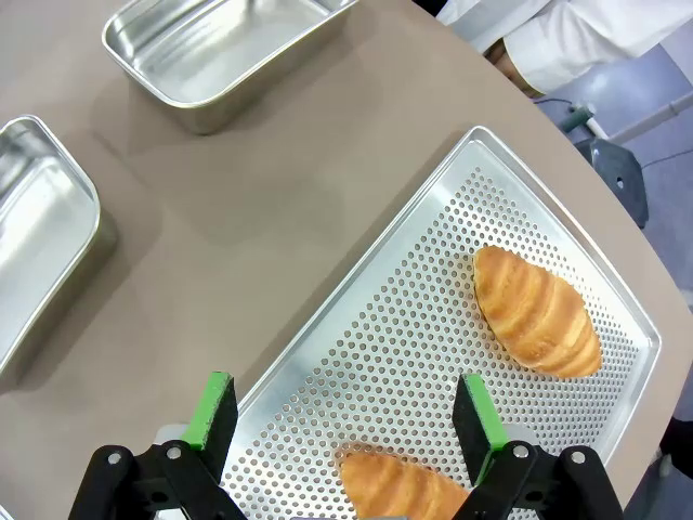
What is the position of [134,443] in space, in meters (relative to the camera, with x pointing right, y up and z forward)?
(-0.147, -0.122, 0.225)

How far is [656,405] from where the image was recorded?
31.9 cm

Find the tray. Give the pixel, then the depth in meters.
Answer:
(432,282), 0.282 meters

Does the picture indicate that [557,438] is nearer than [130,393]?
No

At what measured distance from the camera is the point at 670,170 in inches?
64.41

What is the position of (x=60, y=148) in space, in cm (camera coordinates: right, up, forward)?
(-17.6, 7.2, 18.7)

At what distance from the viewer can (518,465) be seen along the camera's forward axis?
3.34 inches

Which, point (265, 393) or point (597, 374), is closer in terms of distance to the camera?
point (265, 393)

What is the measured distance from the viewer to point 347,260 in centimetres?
27.3

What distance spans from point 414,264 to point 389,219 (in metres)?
0.04

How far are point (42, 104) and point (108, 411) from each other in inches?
10.12

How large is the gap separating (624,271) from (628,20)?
26.5cm

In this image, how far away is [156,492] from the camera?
0.265 ft

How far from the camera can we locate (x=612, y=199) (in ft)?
1.11

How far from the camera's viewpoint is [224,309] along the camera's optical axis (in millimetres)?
252

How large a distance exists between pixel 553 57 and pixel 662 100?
2382 millimetres

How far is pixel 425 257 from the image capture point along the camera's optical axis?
0.931 feet

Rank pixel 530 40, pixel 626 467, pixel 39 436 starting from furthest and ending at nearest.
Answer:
pixel 530 40 → pixel 626 467 → pixel 39 436
